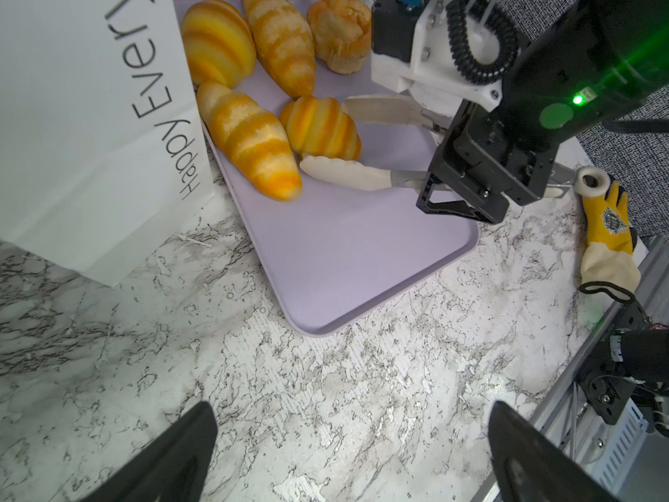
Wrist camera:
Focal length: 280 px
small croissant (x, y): 321,126
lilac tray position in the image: 349,260
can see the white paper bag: YES
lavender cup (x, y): Not in the image
